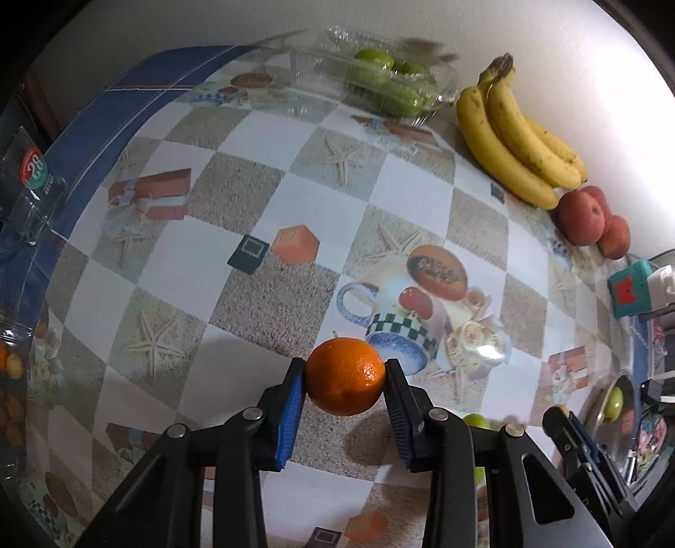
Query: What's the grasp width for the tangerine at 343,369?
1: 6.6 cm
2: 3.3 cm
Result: 2
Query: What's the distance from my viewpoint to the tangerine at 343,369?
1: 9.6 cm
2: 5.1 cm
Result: 1
